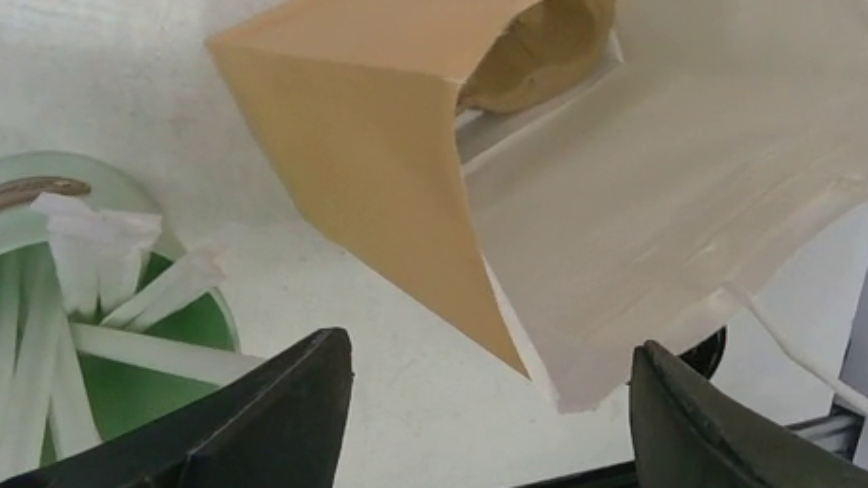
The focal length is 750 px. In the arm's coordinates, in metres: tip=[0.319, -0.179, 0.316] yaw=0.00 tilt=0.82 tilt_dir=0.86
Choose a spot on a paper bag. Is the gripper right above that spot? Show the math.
Paper bag: pixel (796, 33)
Going straight down, the gripper lands at: (180, 154)
Offset right in the picture ≈ 0.233 m
Offset up in the picture ≈ 0.061 m
Picture right, in the arm's axes = (cos(yaw), sin(yaw)) = (cos(0.00), sin(0.00)) = (1.000, 0.000)
Picture up, in the arm's axes = (-sin(yaw), cos(yaw)) = (0.000, 1.000)
Move = offset right * picture right + offset up * picture up = 0.233 * (1.000, 0.000) + 0.061 * (0.000, 1.000) = (0.233, 0.061) m
Target = tip + move = (0.319, -0.179) + (0.233, 0.061) = (0.552, -0.118) m
Distance to move = sqrt(0.233^2 + 0.061^2) = 0.241 m
Lined up (within 0.02 m)? 0.241 >= 0.02, so no
